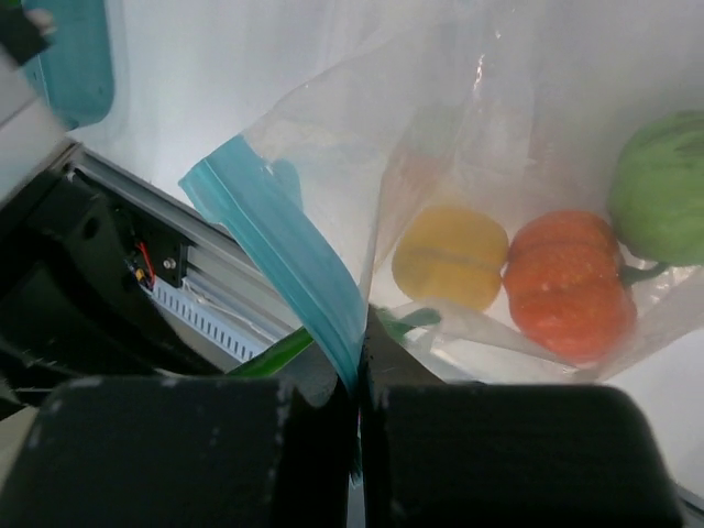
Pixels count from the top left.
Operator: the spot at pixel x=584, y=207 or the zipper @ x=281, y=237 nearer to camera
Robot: The zipper @ x=281, y=237
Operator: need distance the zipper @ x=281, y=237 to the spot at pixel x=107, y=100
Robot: 47.9 cm
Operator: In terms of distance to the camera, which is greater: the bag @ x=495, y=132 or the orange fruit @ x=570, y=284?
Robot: The bag
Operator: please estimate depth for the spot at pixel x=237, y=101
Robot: 38.2 cm
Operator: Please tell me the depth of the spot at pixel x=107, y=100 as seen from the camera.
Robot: 46.1 cm
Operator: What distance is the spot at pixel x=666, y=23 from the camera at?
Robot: 22.4 cm
